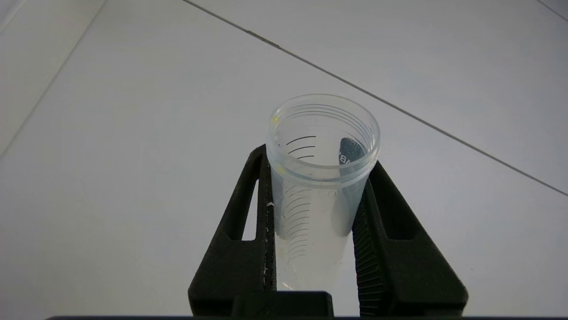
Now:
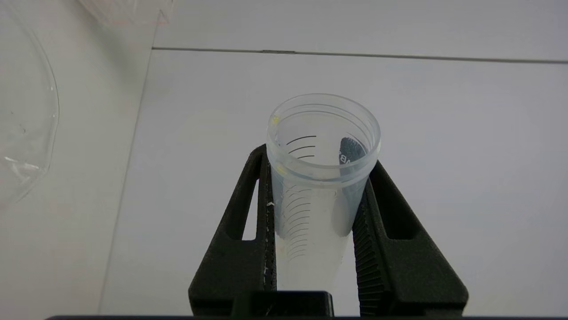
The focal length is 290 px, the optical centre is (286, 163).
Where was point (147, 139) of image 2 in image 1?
[85, 67]
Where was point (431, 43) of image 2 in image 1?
[395, 93]
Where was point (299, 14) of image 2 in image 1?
[294, 13]
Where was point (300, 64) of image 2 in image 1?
[280, 61]
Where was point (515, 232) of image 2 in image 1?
hidden
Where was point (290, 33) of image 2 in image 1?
[280, 27]
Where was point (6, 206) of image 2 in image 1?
out of view
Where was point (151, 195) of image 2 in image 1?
[68, 133]
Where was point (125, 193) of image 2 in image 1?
[33, 119]
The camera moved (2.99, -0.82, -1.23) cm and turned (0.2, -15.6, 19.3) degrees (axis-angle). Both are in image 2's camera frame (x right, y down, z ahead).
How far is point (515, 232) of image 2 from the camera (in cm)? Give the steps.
In image 1: hidden, so can't triangulate
Depth by eye ≈ 32.5 cm
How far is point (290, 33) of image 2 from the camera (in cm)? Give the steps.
In image 1: (280, 27)
Lens distortion: small
Without the rotation = (280, 27) rotated by (-0.2, 15.6, -19.3) degrees = (313, 23)
Disparity in x = 313 - 290 = 23 px
Pixels from centre = 313 - 286 = 27 px
Depth = (focal length · move right - pixels from centre · move ahead) / disparity = (290 · 2.99 - 27 · (-1.23)) / 23 = (867.1 - (-33.21)) / 23 = 900.31 / 23 = 39.1 cm
